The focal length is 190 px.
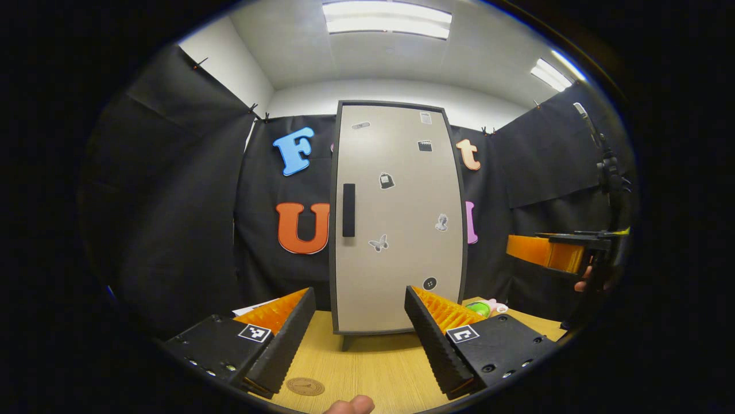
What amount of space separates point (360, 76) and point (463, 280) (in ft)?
7.30

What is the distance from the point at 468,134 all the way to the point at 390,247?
1.24 m

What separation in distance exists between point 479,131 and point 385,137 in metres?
1.15

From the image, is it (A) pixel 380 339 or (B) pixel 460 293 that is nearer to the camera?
(B) pixel 460 293

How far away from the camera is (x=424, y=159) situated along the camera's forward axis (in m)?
0.50

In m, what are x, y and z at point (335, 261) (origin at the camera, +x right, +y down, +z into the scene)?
(-0.079, 0.152, 0.447)

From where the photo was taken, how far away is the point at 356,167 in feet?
1.60

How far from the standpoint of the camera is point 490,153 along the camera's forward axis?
108.4 cm

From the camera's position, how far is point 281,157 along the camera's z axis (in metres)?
0.99

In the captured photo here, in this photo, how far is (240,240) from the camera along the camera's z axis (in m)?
0.83

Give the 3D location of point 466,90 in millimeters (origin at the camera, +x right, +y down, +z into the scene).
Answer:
(1159, -1550, 1461)

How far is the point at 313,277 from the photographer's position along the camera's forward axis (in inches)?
31.85

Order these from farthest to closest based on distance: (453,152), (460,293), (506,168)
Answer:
(506,168) > (453,152) > (460,293)

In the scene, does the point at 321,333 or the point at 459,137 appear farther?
the point at 459,137

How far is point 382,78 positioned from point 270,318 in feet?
7.46

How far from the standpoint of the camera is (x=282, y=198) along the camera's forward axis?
92.0 cm

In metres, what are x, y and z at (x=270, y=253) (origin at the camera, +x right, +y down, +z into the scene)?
(-0.494, 0.264, 0.836)

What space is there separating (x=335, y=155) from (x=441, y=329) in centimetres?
50.1

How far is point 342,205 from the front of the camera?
466 millimetres

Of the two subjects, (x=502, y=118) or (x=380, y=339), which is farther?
(x=502, y=118)

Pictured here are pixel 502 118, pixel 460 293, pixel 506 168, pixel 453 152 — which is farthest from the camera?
pixel 502 118

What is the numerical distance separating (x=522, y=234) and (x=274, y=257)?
151.3 centimetres

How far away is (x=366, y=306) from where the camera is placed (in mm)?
433
